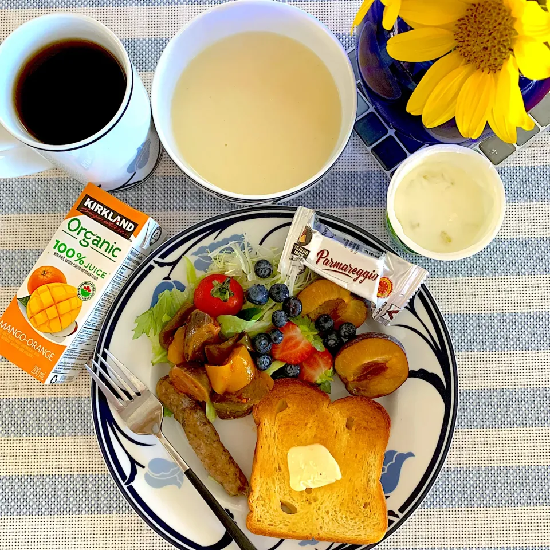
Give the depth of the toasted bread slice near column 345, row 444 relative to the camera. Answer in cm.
I'd estimate 52.6 cm.

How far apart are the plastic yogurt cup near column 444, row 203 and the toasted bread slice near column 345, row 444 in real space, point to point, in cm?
It comes to 17.9 cm.

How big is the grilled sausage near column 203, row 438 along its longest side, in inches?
Around 3.8 in long.

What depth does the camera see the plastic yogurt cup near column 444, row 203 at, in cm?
50.9 cm from the camera.

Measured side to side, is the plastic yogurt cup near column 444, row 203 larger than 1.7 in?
yes

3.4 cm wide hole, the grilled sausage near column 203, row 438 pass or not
yes

